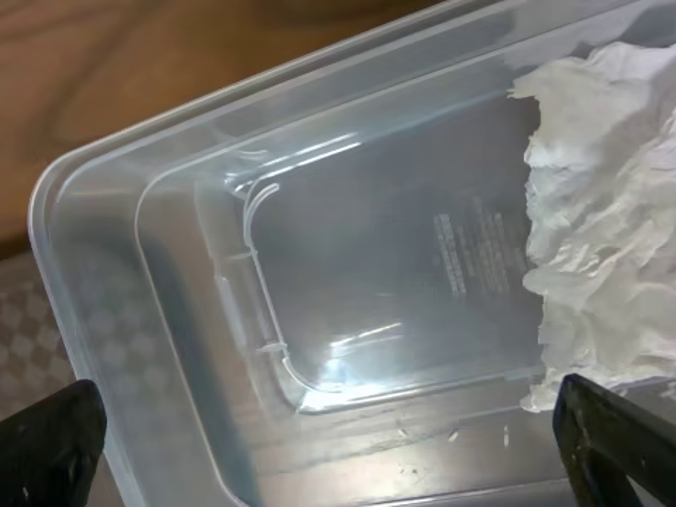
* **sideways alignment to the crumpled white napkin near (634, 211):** right: 104 millimetres
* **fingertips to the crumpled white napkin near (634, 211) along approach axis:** 72 millimetres
